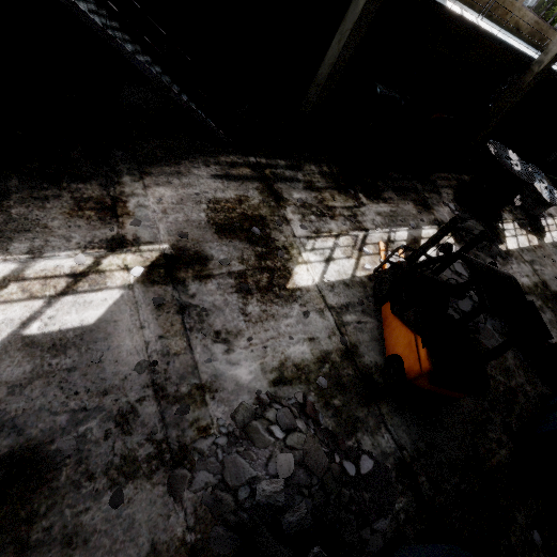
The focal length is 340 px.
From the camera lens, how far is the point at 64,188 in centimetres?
584

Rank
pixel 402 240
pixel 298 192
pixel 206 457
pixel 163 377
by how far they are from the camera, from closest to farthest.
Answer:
1. pixel 206 457
2. pixel 163 377
3. pixel 298 192
4. pixel 402 240

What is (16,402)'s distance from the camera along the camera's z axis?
4.14 m

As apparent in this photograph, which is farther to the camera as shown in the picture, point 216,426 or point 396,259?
point 396,259

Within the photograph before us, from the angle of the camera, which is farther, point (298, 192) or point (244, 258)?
point (298, 192)

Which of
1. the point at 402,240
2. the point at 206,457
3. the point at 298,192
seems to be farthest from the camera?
the point at 402,240

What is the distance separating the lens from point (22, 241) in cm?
512

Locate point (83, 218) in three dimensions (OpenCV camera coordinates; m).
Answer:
(-3.09, -0.98, 5.67)

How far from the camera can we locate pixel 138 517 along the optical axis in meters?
4.00

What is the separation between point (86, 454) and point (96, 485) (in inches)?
13.7

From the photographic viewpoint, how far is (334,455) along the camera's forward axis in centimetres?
495

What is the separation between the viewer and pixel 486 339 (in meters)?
8.01

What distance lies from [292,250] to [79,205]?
3820mm

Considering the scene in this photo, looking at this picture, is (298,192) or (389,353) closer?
(389,353)

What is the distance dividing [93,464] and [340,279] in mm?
5007

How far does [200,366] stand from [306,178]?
560 centimetres

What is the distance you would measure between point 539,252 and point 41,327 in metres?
14.8

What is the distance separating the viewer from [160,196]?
653cm

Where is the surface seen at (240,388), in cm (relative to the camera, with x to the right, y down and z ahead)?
(-54, 159, 515)

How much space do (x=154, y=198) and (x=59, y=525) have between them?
4791 mm

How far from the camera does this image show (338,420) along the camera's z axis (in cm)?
547

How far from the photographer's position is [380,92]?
865cm

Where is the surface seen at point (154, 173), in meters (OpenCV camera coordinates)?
(-2.40, -2.07, 6.77)
